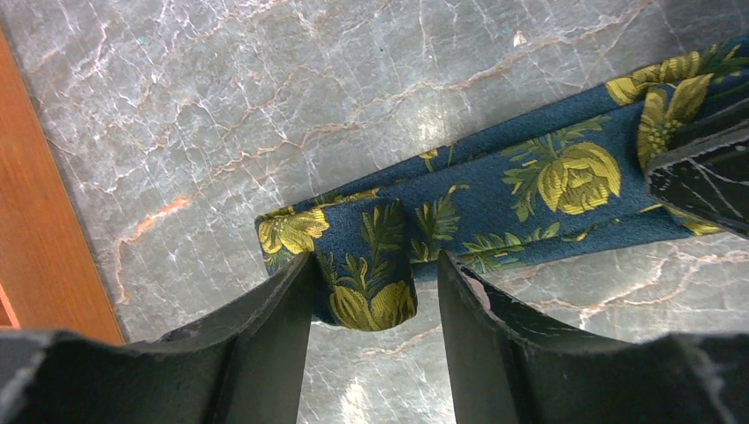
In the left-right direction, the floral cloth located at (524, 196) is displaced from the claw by 5 centimeters to the right.
